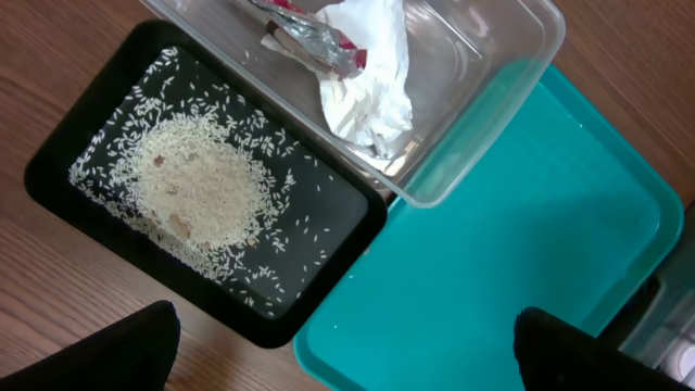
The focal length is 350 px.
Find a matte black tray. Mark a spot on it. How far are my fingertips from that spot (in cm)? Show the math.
Where the fingertips would meet: at (345, 321), depth ≈ 9.5 cm
Matte black tray: at (312, 273), depth ≈ 37.1 cm
Forward = object depth − fingertip depth = 37.1 − 9.5 = 27.6 cm
Right of the fingertips ≈ -3.8 cm
Down from the fingertips ≈ 4.7 cm
Total distance = √(forward² + right² + down²) = √(27.6² + (-3.8)² + 4.7²) = 28.3 cm
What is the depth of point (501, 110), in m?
0.277
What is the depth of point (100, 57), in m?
0.317
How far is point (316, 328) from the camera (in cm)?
38.0
